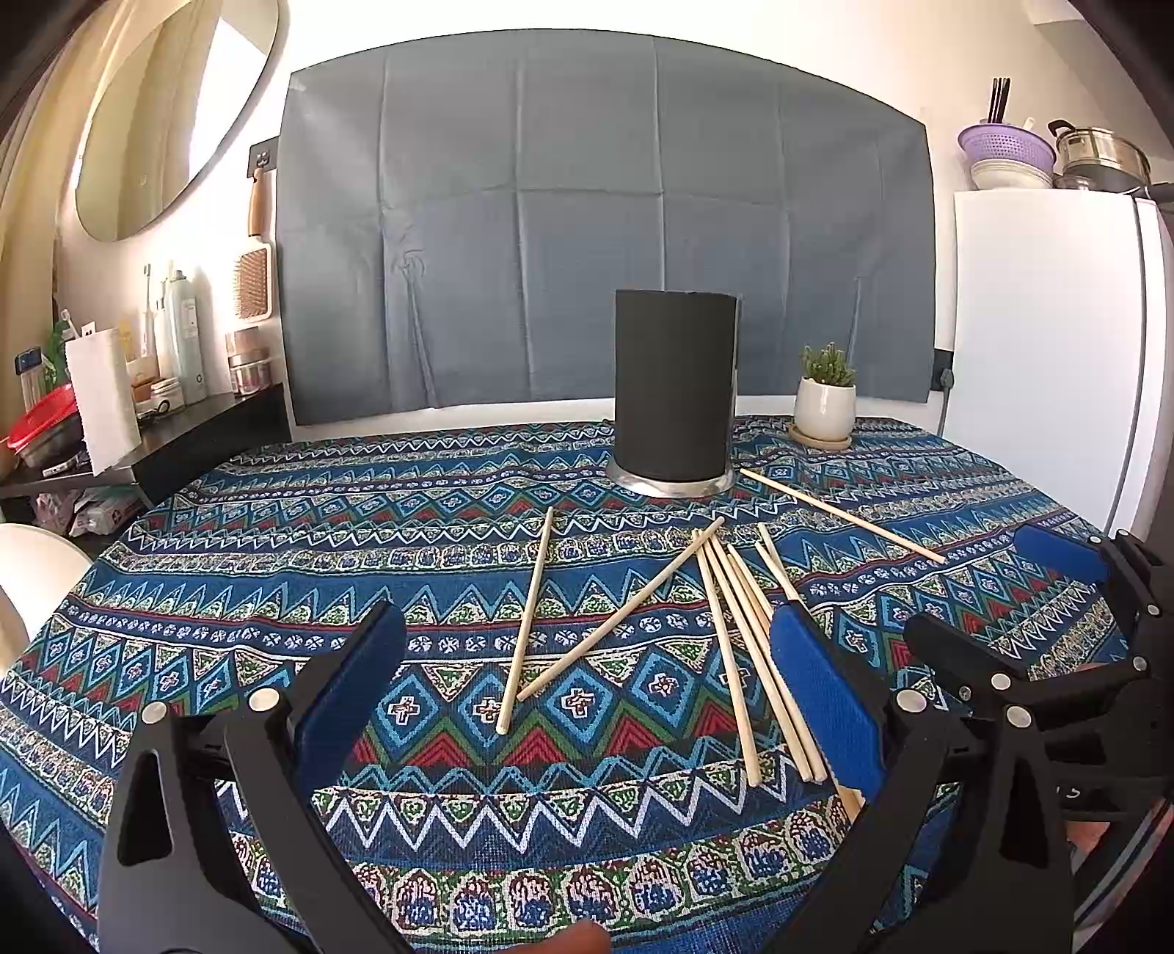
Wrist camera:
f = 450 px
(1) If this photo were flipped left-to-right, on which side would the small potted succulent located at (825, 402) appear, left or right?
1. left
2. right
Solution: 1
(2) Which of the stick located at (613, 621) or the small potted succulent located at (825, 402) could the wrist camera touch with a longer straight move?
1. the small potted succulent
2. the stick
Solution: 1
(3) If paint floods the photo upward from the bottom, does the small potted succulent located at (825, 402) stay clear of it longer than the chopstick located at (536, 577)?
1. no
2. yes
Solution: 2
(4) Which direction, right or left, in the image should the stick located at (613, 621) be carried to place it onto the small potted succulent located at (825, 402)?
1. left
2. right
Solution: 2
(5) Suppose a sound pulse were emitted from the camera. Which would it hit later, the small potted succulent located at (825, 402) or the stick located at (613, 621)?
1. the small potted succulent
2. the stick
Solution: 1
